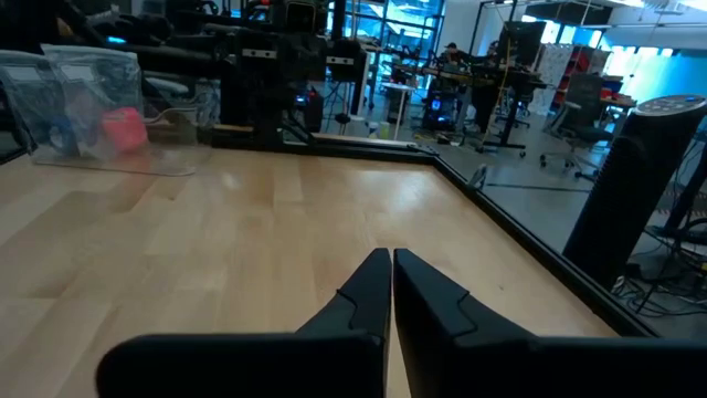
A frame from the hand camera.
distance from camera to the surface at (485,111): 467.2cm
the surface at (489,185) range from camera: 329.2cm
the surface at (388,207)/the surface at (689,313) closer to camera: the surface at (388,207)
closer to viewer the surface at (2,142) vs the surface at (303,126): the surface at (2,142)
